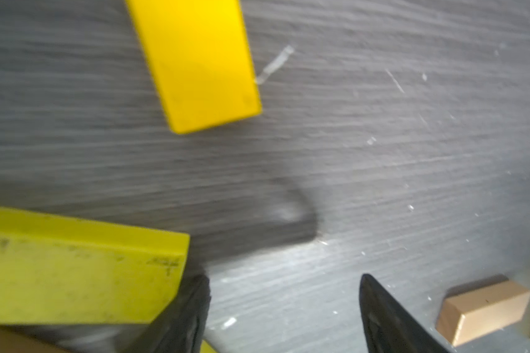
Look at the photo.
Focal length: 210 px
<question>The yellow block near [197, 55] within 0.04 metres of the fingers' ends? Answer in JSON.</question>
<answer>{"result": false}</answer>
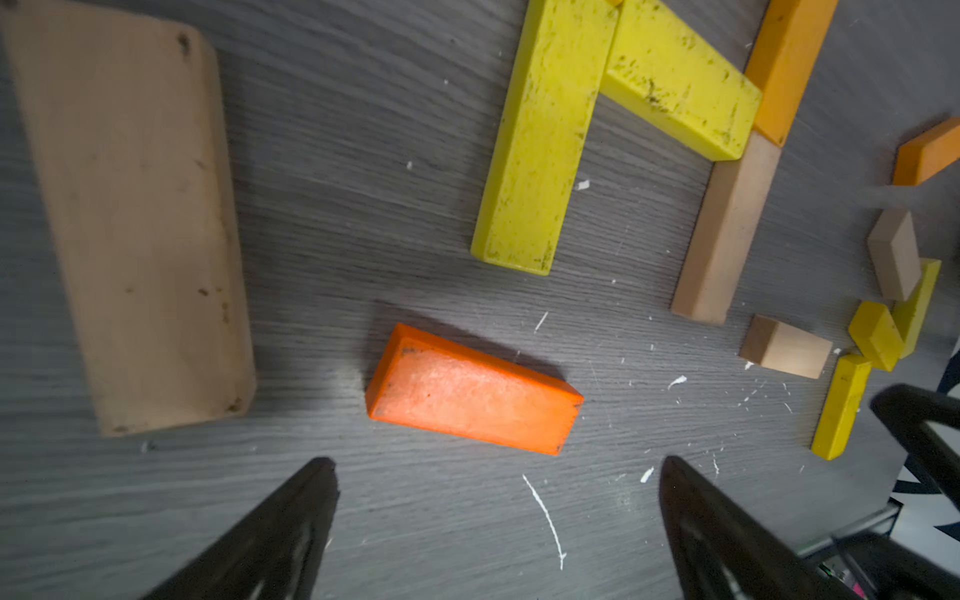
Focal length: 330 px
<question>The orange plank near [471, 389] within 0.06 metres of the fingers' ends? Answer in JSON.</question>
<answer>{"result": true}</answer>
